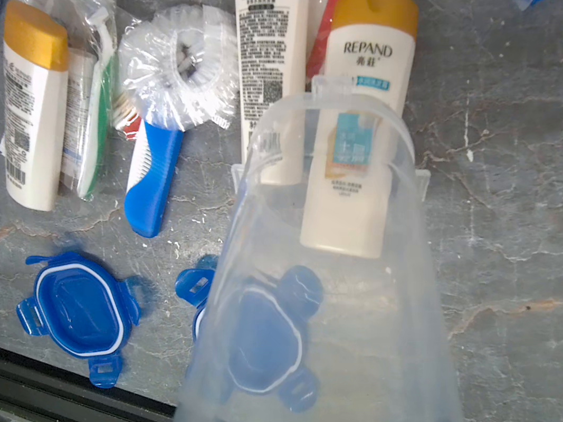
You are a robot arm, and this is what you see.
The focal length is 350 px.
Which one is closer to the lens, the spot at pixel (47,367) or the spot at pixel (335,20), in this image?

spot at pixel (335,20)

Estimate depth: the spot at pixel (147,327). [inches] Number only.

11.4

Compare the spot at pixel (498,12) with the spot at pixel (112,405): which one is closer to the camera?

spot at pixel (498,12)

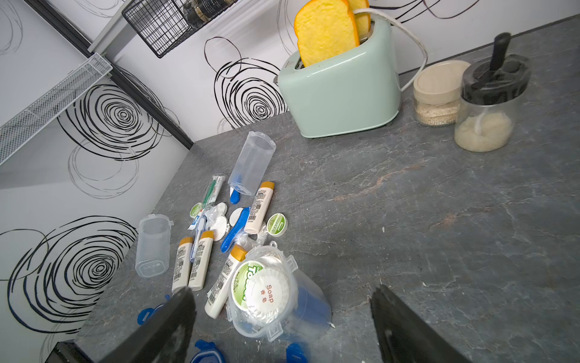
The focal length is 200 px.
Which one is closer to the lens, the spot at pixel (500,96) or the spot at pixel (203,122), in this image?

spot at pixel (500,96)

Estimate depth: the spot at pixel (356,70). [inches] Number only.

13.5

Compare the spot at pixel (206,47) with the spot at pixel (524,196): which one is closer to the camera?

spot at pixel (524,196)

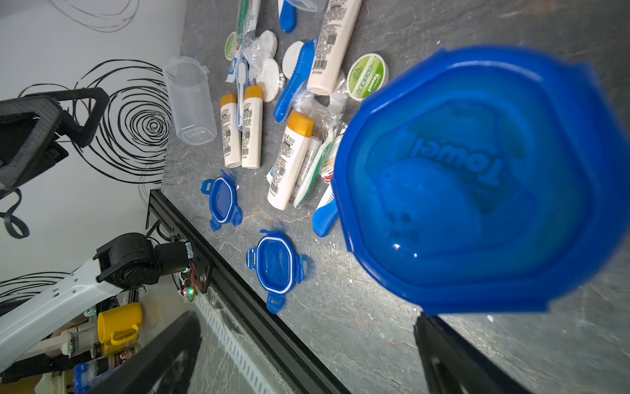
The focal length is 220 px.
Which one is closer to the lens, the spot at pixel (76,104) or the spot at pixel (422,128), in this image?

spot at pixel (422,128)

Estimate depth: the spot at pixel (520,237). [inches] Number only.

2.5

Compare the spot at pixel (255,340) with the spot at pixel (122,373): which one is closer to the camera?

spot at pixel (122,373)

